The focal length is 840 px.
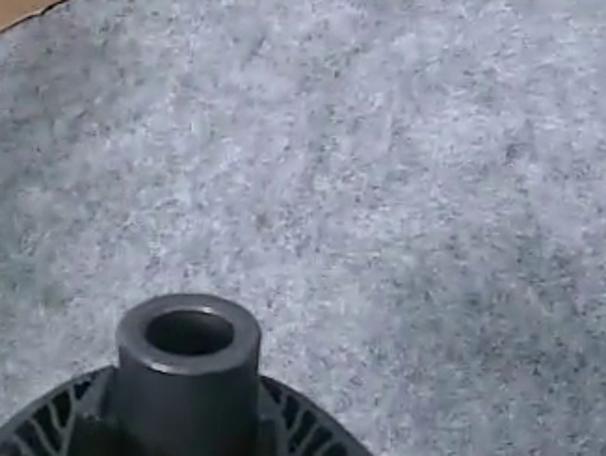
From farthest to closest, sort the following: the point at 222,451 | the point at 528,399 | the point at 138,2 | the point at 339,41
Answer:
the point at 138,2, the point at 339,41, the point at 528,399, the point at 222,451

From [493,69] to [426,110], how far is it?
22 millimetres

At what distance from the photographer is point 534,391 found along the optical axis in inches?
8.19

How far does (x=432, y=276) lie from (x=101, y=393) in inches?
4.86

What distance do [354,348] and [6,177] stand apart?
0.418ft

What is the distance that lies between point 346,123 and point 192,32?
0.064 metres

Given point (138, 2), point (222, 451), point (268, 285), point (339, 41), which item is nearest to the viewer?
point (222, 451)

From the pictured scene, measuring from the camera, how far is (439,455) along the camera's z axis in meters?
0.206

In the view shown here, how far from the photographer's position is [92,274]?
0.246 meters

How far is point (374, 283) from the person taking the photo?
0.745 ft

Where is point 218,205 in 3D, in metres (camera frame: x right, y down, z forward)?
(-0.025, -0.007, 0.246)

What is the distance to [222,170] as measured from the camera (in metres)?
0.250

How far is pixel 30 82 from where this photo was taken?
27.9cm

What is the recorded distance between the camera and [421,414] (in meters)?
0.211

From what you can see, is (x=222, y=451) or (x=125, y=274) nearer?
(x=222, y=451)

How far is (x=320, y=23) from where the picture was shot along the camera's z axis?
0.864 ft

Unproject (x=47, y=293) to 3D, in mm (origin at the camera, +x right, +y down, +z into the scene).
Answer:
(-77, 19, 246)

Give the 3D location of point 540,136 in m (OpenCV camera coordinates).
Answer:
(0.064, -0.024, 0.234)

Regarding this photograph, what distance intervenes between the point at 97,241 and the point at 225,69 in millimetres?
67

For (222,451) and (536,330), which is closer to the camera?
(222,451)

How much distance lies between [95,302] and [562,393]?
129mm

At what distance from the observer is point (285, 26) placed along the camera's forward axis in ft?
0.873

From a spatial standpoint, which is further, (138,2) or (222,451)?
(138,2)
